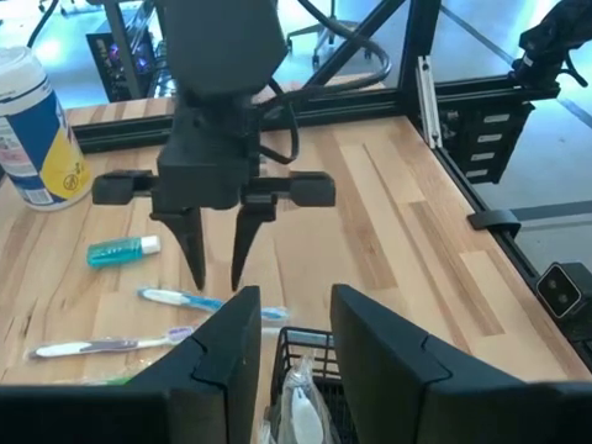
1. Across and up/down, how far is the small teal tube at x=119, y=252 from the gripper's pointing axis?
Left 19.5 cm, down 15.0 cm.
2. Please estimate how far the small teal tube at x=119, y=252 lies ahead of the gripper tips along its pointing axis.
About 37.1 cm.
